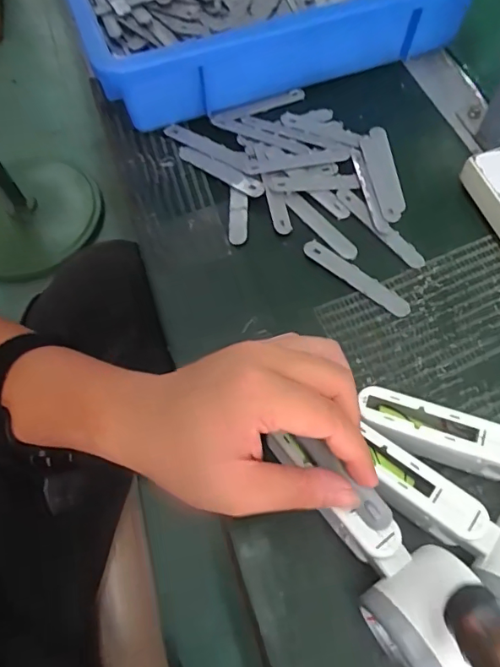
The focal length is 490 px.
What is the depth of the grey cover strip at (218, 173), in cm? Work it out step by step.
Endpoints: (178, 150), (264, 194)
Real size ~ 8.5 cm
Size in the image = sqrt((264 - 178)**2 + (194 - 150)**2) = 97 px
Distance from the camera = focal length * real size / size in the image = 490 * 8.5 / 97 = 42.9 cm
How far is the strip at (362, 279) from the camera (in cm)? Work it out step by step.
Endpoints: (305, 243), (409, 313)
Real size ~ 9.9 cm
Size in the image = sqrt((409 - 305)**2 + (313 - 243)**2) = 125 px
Distance from the camera = focal length * real size / size in the image = 490 * 9.9 / 125 = 38.8 cm
